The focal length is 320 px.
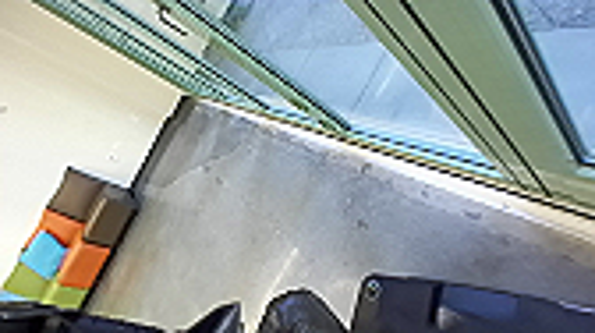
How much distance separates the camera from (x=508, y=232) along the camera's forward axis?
3.222 ft

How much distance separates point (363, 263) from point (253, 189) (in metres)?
1.088

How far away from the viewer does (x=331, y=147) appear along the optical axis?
5.838 feet

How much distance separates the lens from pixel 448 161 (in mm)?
1151

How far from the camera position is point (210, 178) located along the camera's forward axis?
110.61 inches

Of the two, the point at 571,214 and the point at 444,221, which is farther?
the point at 444,221

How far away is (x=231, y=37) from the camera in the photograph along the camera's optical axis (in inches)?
46.93

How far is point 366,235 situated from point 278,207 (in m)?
0.690

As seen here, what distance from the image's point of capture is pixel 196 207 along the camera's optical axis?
2.804 metres

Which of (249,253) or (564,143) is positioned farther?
(249,253)

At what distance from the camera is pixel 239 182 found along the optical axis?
240.7cm

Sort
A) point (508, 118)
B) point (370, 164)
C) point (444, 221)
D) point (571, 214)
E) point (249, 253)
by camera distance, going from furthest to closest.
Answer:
1. point (249, 253)
2. point (370, 164)
3. point (444, 221)
4. point (571, 214)
5. point (508, 118)

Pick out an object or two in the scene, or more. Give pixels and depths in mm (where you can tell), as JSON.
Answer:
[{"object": "cream wall", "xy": [79, 115]}, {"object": "scuffed grey floor", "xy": [267, 196], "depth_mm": 2048}]

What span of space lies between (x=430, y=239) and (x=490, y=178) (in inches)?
11.44

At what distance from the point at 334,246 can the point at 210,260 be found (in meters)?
1.144

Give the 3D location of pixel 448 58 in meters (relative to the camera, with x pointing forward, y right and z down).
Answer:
(0.553, 0.261, -0.187)

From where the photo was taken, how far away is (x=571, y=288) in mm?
827

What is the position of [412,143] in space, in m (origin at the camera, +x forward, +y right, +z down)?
(1.301, 0.470, -0.093)
